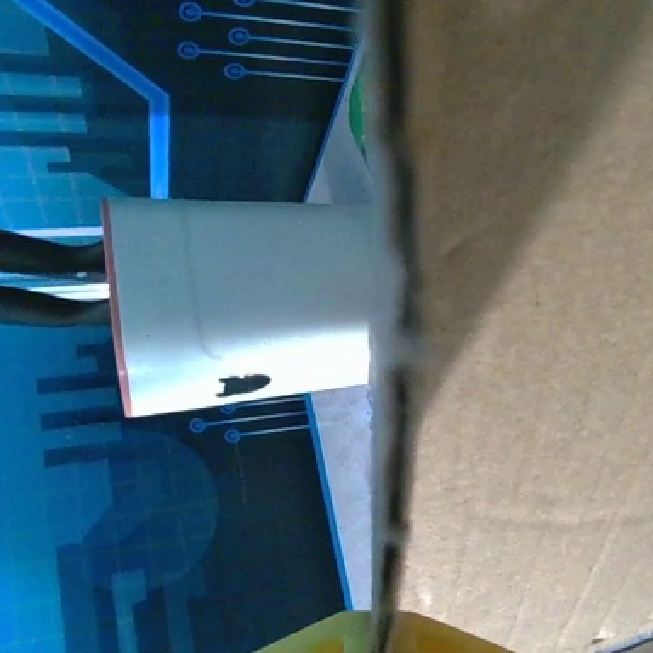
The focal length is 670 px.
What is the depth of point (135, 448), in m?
0.766
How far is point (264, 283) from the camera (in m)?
0.452
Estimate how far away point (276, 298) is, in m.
0.453
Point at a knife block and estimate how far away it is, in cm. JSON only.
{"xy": [244, 300], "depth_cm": 44.4}
